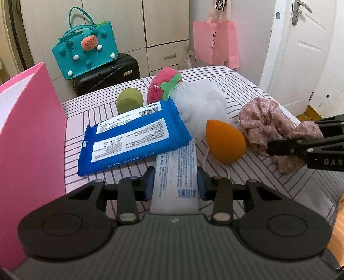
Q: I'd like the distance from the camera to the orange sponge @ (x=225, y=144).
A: 156 millimeters.
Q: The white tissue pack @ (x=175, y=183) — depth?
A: 131 millimeters.
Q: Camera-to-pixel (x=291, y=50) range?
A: 602 millimeters.
